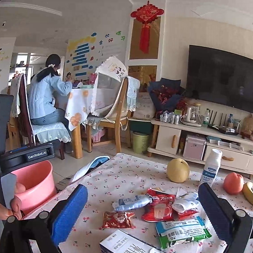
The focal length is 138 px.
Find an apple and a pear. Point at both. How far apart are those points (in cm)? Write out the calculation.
Apple: pixel (233, 183), depth ≈ 37.3 cm
Pear: pixel (177, 170), depth ≈ 42.4 cm
Difference across the image ≈ 19.4 cm
Depth difference = 42.4 - 37.3 = 5.1 cm
Total distance = sqrt(difference across the image^2 + depth difference^2) = sqrt(19.4^2 + 5.1^2) = 20.1 cm
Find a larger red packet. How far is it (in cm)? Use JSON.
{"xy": [161, 205], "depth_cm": 30.4}
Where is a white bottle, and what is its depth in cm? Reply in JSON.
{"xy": [211, 168], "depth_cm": 38.8}
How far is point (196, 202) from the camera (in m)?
0.31
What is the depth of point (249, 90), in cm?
118.5
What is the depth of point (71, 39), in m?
1.86
